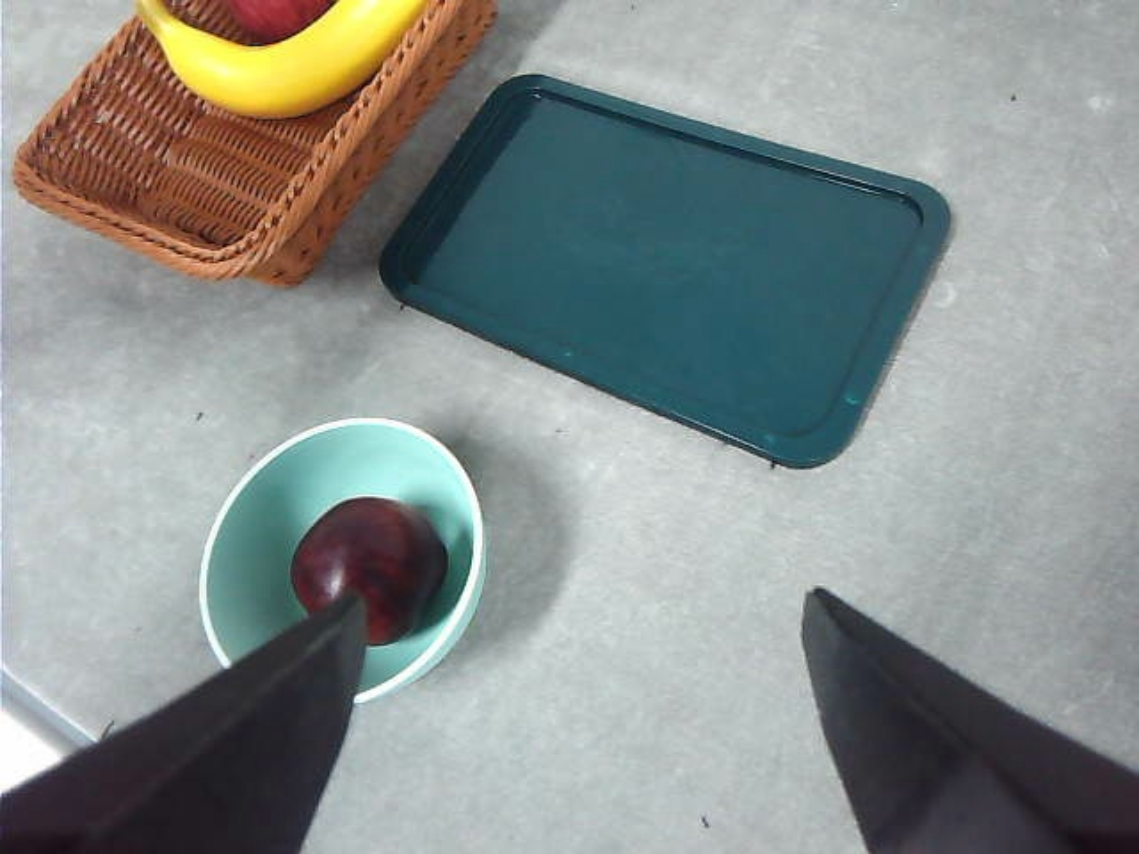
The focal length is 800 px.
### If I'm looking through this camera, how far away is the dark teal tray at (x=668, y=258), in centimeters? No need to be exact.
around 41 cm

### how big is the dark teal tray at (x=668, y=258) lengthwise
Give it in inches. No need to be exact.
around 11 in

